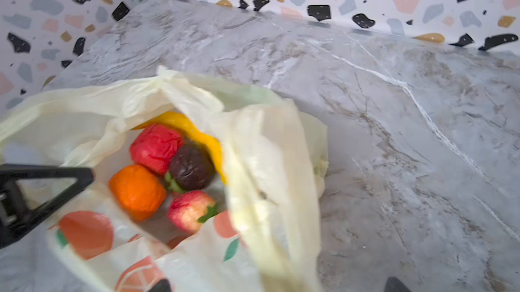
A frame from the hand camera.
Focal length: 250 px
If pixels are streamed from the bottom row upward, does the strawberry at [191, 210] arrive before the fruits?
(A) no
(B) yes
B

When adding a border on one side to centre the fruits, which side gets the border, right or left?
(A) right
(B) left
B

